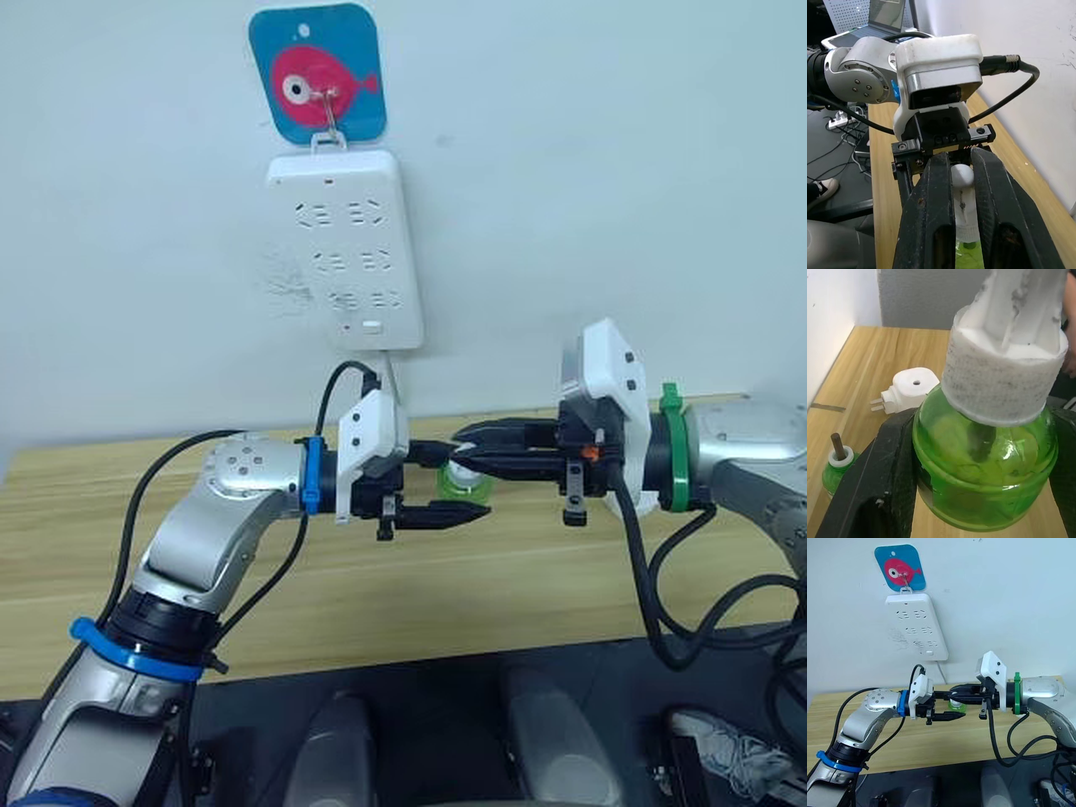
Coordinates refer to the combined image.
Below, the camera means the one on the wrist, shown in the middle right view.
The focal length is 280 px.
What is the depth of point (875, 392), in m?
0.384
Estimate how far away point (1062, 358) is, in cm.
5.8
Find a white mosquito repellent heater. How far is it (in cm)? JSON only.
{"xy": [912, 387], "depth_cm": 33.9}
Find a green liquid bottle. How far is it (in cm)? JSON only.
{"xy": [982, 471], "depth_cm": 6.6}
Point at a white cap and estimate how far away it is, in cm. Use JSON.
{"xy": [1003, 369], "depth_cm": 5.5}
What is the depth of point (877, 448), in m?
0.067
